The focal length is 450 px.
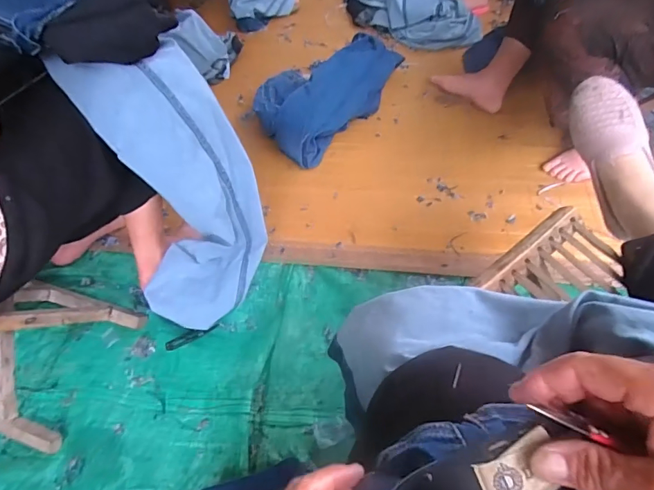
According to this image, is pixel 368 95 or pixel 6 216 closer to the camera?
pixel 6 216

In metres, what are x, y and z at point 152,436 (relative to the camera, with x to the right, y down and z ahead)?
(-0.272, 0.299, 0.702)

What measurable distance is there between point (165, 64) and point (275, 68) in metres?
0.802

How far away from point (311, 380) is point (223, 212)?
0.327 meters

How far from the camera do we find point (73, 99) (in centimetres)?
62.7

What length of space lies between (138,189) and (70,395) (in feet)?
1.189

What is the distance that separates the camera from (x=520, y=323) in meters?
0.453

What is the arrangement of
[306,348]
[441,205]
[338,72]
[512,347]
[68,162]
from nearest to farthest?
1. [512,347]
2. [68,162]
3. [306,348]
4. [441,205]
5. [338,72]

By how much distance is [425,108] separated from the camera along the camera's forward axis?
1211 millimetres

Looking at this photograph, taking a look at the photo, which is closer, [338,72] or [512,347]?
[512,347]

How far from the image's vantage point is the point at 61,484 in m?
0.659

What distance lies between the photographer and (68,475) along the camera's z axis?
65.9 centimetres

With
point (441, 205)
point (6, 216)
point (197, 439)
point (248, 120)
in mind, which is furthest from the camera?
point (248, 120)

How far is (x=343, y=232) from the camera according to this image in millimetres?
947

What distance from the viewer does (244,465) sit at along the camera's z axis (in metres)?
0.663

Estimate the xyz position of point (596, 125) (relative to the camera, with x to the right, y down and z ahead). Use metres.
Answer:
(0.346, -0.153, 0.578)

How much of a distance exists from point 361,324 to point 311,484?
0.263m

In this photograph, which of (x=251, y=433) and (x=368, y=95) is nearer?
(x=251, y=433)

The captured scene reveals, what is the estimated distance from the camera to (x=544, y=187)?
0.991 metres

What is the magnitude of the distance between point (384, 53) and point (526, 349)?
1049 mm

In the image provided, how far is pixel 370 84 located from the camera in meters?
1.161

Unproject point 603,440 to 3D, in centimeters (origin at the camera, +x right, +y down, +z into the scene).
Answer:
(12.6, 8.9, 20.5)

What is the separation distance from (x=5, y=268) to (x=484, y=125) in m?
1.053
